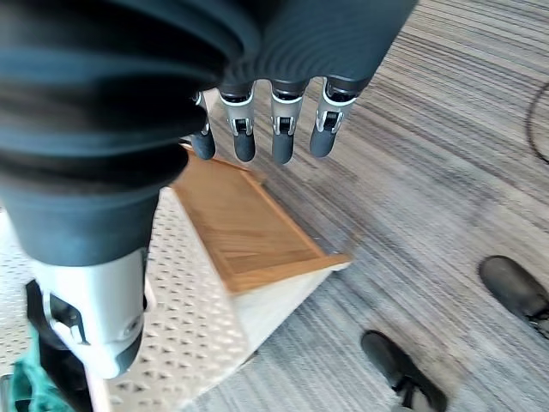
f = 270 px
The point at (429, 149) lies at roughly 0.568 m from the camera.
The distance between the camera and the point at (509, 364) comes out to 0.477 m.
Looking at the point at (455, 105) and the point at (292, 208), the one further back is the point at (292, 208).
